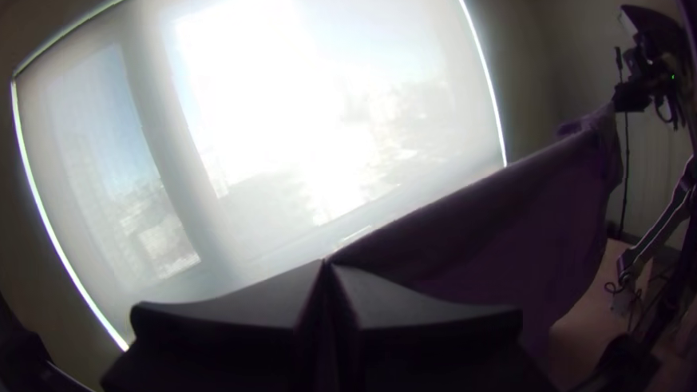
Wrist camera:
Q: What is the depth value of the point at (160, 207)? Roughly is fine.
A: approx. 28in
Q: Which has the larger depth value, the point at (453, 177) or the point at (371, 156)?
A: the point at (453, 177)
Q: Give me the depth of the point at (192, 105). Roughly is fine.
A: approx. 28in
